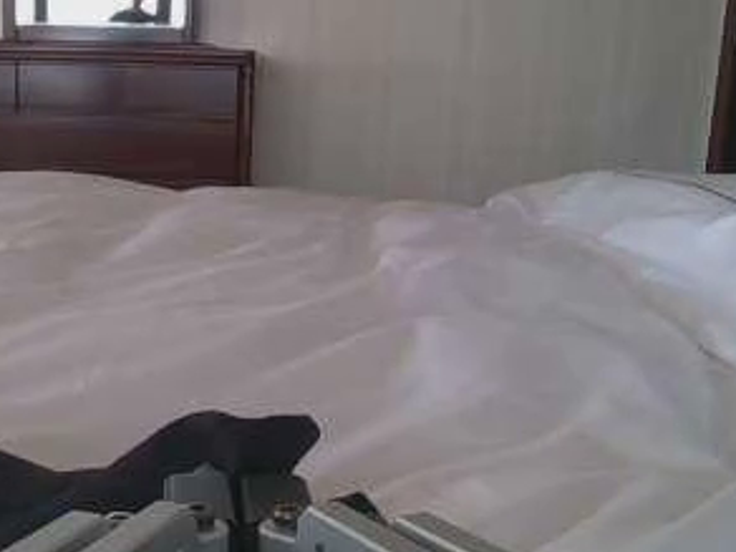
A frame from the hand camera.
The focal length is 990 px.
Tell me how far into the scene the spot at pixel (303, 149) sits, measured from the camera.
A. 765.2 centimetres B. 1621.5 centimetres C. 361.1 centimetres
C. 361.1 centimetres
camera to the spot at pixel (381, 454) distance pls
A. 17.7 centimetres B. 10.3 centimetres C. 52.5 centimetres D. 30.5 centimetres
C. 52.5 centimetres
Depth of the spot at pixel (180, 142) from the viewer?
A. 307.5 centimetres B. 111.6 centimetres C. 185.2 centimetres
A. 307.5 centimetres
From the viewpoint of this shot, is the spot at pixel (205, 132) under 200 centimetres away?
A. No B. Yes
A. No
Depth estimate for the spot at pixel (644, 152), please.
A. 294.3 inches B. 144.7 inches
B. 144.7 inches
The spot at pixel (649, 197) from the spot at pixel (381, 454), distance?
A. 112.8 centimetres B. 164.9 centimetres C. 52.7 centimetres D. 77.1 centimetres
D. 77.1 centimetres
